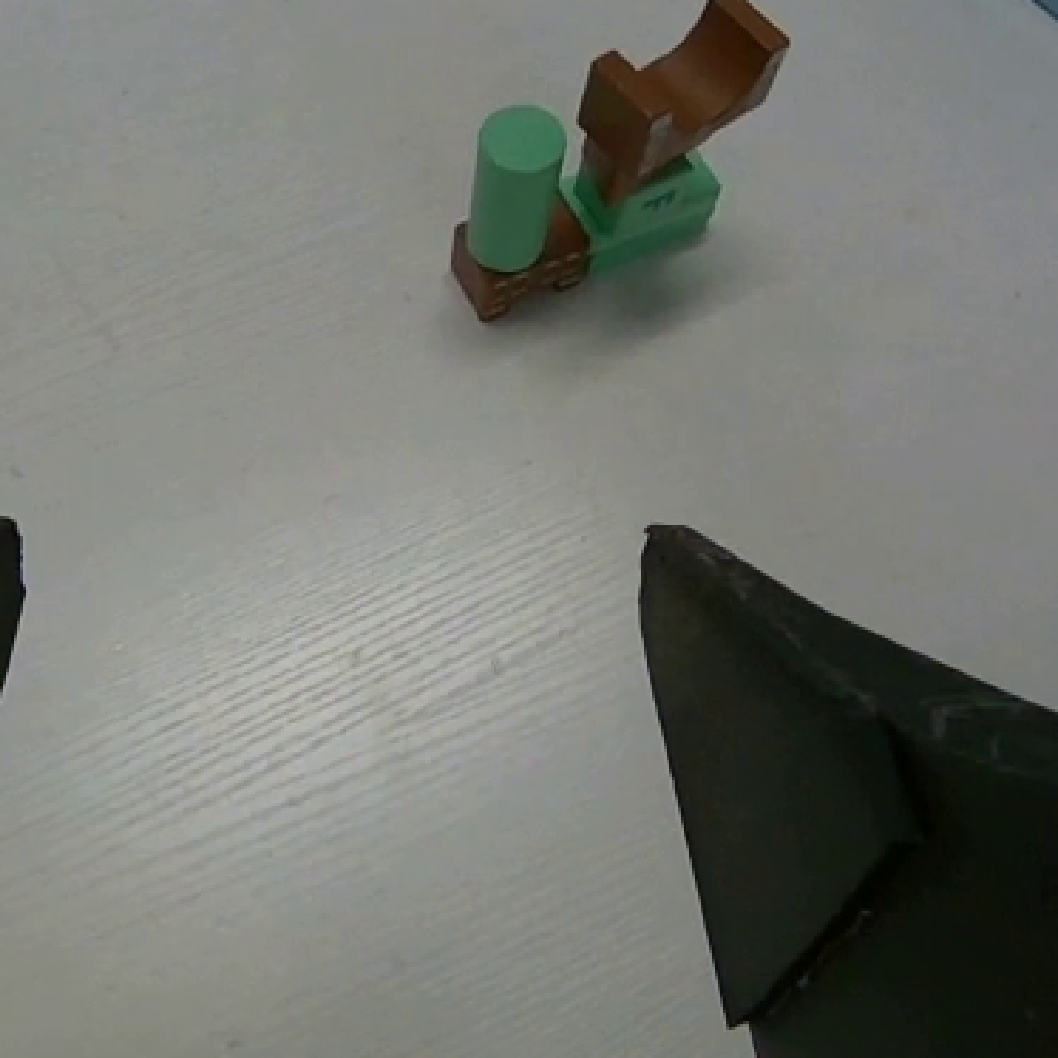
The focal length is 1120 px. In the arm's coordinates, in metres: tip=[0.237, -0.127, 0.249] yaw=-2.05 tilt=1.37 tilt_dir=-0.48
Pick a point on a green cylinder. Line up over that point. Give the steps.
Green cylinder: at (520, 148)
Spot straight below the gripper: (337, 816)
Error right in the picture ≈ 0.058 m
Error up in the picture ≈ 0.198 m
Picture right, in the arm's axes = (cos(yaw), sin(yaw)) = (cos(-2.05), sin(-2.05)) = (-0.461, -0.887)
Picture up, in the arm's axes = (-sin(yaw), cos(yaw)) = (0.887, -0.461)
Move = error right × picture right + error up × picture up = 0.058 × (-0.461, -0.887) + 0.198 × (0.887, -0.461) = (0.149, -0.143) m
New position = tip + move = (0.237, -0.127) + (0.149, -0.143) = (0.386, -0.270) m
Length of the move = √(0.149² + (-0.143)²) = 0.207 m
Lined up already (within 0.02 m)? 0.207 ≥ 0.02, so no
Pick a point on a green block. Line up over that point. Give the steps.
Green block: at (665, 214)
Spot straight below the gripper: (337, 816)
Error right in the picture ≈ 0.122 m
Error up in the picture ≈ 0.214 m
Picture right, in the arm's axes = (cos(yaw), sin(yaw)) = (cos(-2.05), sin(-2.05)) = (-0.461, -0.887)
Picture up, in the arm's axes = (-sin(yaw), cos(yaw)) = (0.887, -0.461)
Move = error right × picture right + error up × picture up = 0.122 × (-0.461, -0.887) + 0.214 × (0.887, -0.461) = (0.134, -0.207) m
New position = tip + move = (0.237, -0.127) + (0.134, -0.207) = (0.371, -0.334) m
Length of the move = √(0.134² + (-0.207)²) = 0.247 m
Lined up already (within 0.02 m)? 0.247 ≥ 0.02, so no
